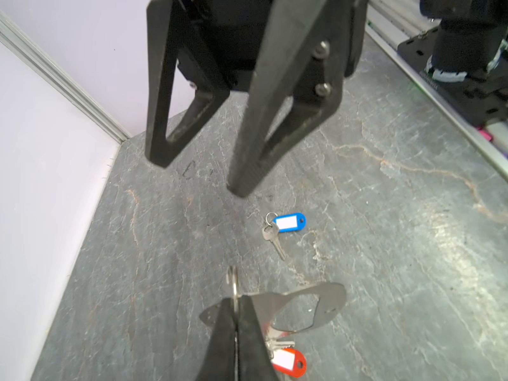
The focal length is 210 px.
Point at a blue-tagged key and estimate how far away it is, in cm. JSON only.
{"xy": [290, 223], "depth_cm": 29.0}
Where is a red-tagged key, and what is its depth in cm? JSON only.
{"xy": [289, 361], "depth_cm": 22.0}
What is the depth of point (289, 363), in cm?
21.9
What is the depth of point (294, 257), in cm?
27.1
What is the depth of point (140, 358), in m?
0.297
